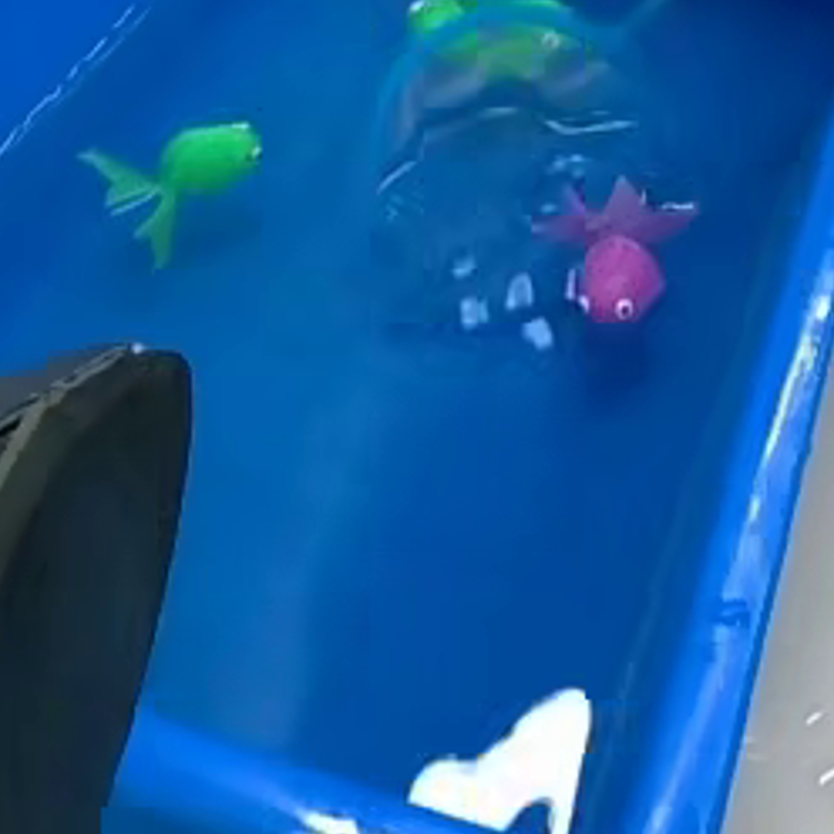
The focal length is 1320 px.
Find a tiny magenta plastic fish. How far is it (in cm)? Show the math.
Location: (610, 250)
Endpoints: (544, 222), (661, 272)
Size in pixels = √((661 - 544)² + (272 - 222)²) = 127 px
Real size ≈ 2.9 cm
Distance from the camera = focal length · real size / size in pixels = 1320 · 2.9 / 127 = 30.1 cm
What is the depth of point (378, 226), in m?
0.289
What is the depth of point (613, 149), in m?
0.309
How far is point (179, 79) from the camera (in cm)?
31.9
